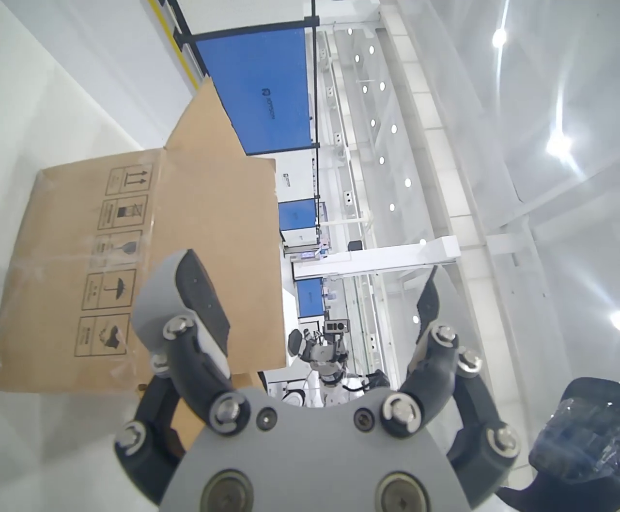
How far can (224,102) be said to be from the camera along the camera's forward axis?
7.673 ft

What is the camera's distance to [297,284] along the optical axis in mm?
6818

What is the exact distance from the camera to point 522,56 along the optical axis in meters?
3.15

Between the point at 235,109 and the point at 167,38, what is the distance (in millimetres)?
872

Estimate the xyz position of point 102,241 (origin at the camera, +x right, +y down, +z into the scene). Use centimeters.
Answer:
(-21.4, -1.4, 22.2)

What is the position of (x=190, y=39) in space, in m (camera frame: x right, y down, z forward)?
(-1.035, -1.770, 1.767)

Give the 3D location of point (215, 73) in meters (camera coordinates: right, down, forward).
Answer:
(-0.938, -1.694, 2.062)

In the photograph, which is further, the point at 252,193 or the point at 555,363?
the point at 555,363

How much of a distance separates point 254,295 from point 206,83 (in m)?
0.28

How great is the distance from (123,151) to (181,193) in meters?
0.26

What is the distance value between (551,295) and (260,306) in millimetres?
5187

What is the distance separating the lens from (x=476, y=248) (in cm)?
451.9

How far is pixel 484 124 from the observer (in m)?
4.07

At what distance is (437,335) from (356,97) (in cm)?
865.0

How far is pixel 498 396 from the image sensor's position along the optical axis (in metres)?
4.12

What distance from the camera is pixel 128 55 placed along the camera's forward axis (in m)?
1.21

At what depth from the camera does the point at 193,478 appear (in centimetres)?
4.8

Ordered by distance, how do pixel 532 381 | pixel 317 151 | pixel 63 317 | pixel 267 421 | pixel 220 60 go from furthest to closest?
pixel 532 381 → pixel 317 151 → pixel 220 60 → pixel 63 317 → pixel 267 421

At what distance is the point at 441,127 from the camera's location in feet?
16.03

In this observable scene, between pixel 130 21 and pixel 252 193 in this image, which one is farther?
pixel 130 21

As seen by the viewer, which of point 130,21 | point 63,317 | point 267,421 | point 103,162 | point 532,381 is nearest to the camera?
point 267,421

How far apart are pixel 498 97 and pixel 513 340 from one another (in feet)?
14.39

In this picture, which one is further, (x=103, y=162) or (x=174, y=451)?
(x=103, y=162)
